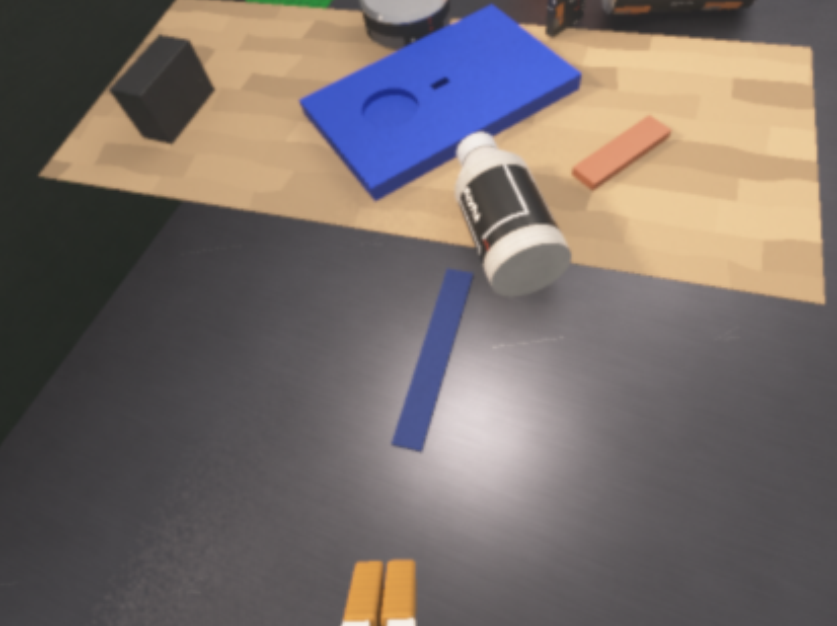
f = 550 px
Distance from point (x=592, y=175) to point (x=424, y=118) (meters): 0.147
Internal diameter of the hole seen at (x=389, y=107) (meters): 0.049
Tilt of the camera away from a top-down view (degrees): 31
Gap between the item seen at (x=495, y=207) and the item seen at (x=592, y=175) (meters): 0.046
